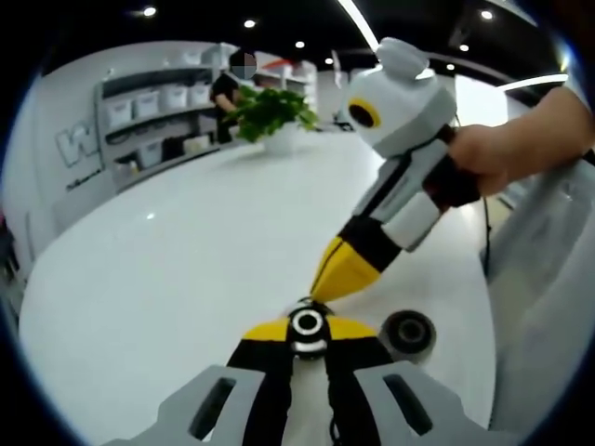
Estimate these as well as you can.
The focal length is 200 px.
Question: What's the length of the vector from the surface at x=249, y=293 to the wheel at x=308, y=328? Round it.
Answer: It's about 7 centimeters.

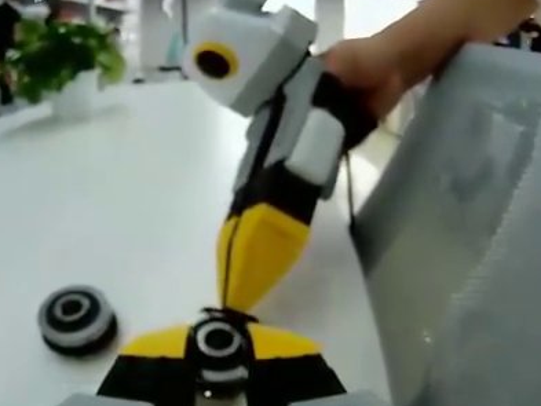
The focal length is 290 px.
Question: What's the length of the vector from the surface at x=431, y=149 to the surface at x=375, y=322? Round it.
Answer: It's about 14 centimeters.

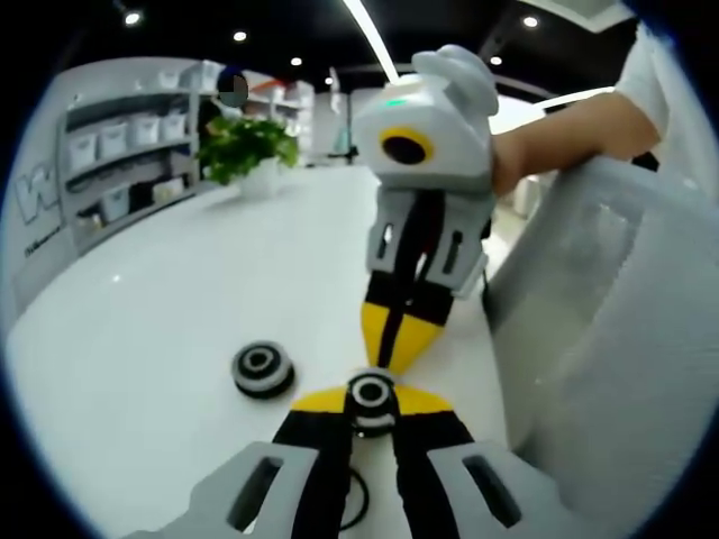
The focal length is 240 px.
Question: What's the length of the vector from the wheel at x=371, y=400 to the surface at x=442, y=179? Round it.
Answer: It's about 13 centimeters.

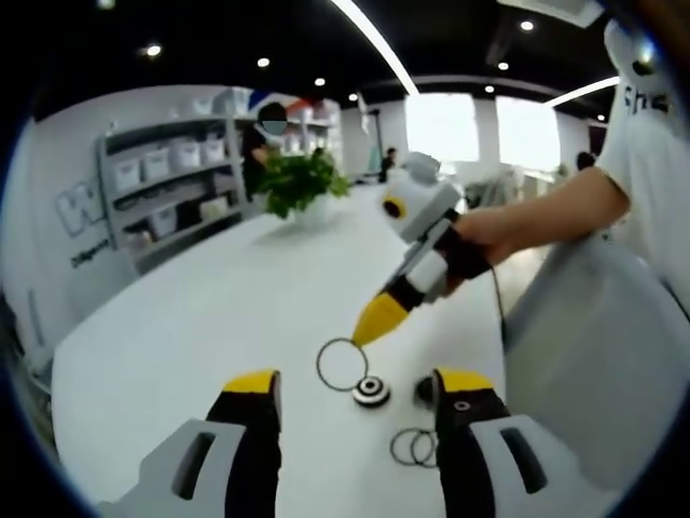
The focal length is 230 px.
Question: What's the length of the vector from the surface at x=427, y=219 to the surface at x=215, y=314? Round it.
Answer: It's about 44 centimeters.

